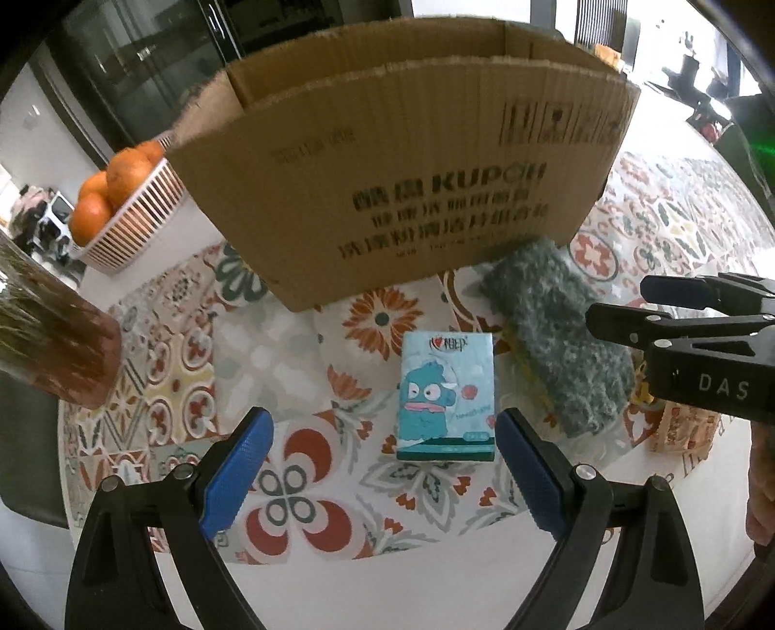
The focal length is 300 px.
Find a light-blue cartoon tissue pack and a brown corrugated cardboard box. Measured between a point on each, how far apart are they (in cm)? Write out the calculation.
Light-blue cartoon tissue pack: pixel (445, 394), depth ≈ 15.1 cm
Brown corrugated cardboard box: pixel (402, 160), depth ≈ 11.2 cm
Offset across the image ≈ 10.9 cm
Depth offset = 15.1 − 11.2 = 3.9 cm
Distance = √(offset across the image² + depth offset²) = √(10.9² + 3.9²) = 11.6 cm
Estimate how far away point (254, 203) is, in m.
0.114
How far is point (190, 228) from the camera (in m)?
0.289
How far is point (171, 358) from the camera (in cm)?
22.0
